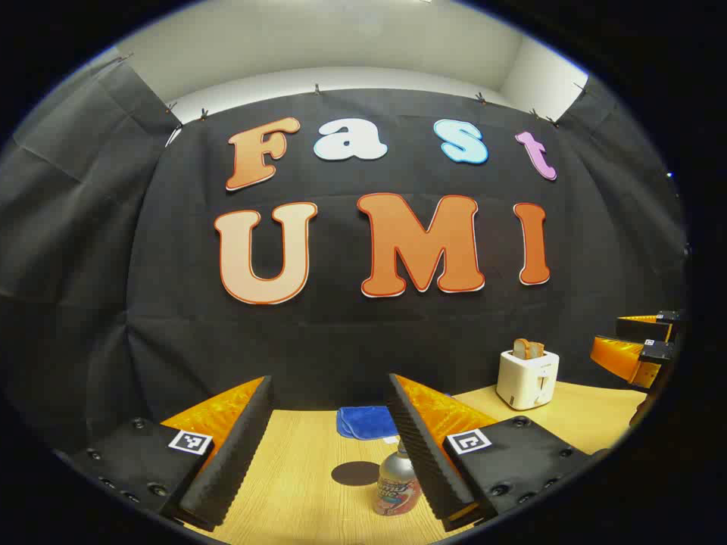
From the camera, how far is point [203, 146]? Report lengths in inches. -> Roughly 27.6 in from the viewpoint.
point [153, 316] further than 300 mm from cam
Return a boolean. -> true
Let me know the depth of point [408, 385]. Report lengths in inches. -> Approximately 4.9 in.
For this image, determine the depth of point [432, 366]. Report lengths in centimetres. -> Estimated at 62.4 cm.
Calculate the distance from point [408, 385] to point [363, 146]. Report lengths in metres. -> About 0.813 m, straight-line.
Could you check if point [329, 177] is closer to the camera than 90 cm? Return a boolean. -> true
